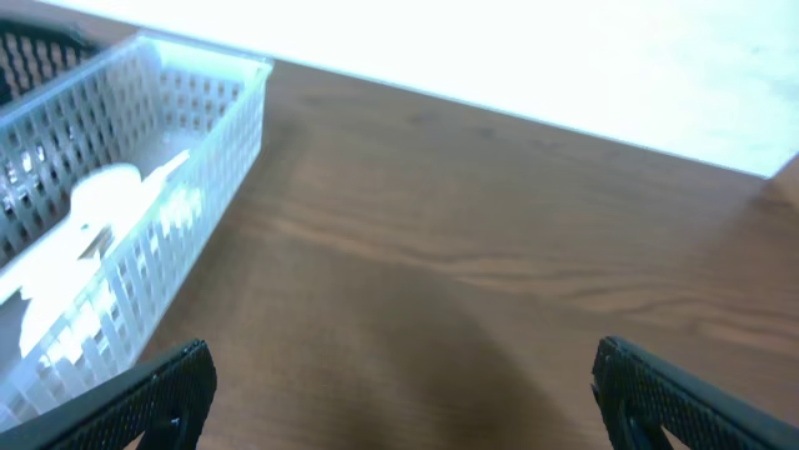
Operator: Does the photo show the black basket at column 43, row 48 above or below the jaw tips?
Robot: The black basket at column 43, row 48 appears above the jaw tips in the photo.
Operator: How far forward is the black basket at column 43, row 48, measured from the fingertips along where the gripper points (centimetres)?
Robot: Ignoring sideways offset, the black basket at column 43, row 48 is ahead of the fingertips along the tool axis by 31.1 cm.
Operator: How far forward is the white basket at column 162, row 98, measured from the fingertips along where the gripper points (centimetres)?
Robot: Ignoring sideways offset, the white basket at column 162, row 98 is ahead of the fingertips along the tool axis by 32.7 cm.
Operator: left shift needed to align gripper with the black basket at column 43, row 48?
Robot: Yes.
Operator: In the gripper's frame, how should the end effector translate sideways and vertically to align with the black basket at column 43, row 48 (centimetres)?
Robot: The alignment correction needed for the black basket at column 43, row 48 in gripper coordinates is 31.2 cm to the left and 6.4 cm up.
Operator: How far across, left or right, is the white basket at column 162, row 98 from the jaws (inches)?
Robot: The left/right displacement of the white basket at column 162, row 98 relative to the tool tip is 8.9 in to the left.
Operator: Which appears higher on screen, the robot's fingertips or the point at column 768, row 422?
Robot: In the photo, the robot's fingertips appear higher than the point at column 768, row 422.
